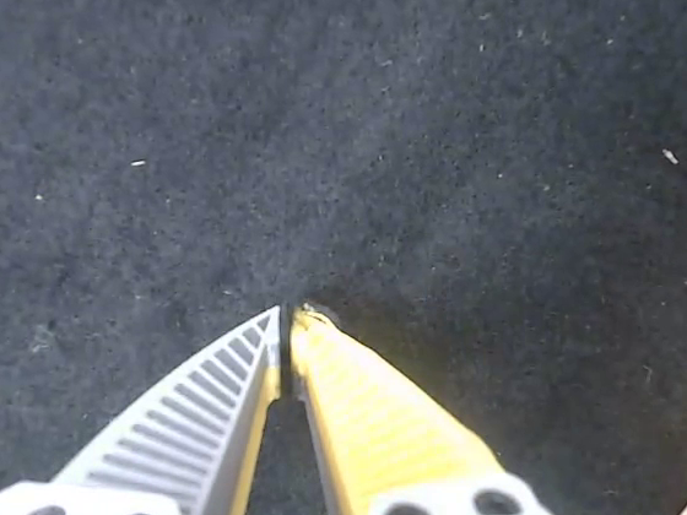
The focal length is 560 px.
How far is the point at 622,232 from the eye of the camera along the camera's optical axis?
0.133m

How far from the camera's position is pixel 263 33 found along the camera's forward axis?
12.1 cm

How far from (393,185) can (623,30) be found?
6.0 centimetres

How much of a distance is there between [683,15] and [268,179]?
99 millimetres

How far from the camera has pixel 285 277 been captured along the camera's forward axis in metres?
0.131

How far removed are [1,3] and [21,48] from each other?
0.010 meters

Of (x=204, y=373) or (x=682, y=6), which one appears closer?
(x=204, y=373)

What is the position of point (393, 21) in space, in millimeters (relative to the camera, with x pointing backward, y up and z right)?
(-122, 52, 11)

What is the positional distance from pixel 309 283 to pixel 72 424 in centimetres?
6.8

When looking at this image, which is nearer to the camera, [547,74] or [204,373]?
[204,373]

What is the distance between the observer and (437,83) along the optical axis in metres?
0.125

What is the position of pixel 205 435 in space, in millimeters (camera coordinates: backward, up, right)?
(-89, -28, -22)

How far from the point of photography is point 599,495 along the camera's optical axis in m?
0.144

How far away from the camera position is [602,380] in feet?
0.455

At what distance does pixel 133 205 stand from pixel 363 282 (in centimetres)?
5.6

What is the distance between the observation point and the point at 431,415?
9.4cm

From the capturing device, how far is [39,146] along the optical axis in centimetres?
12.3

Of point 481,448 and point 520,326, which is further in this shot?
point 520,326

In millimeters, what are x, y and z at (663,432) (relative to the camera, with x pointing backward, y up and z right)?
(-142, -43, 78)

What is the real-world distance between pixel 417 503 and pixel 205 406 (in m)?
0.040

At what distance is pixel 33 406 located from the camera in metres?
0.134
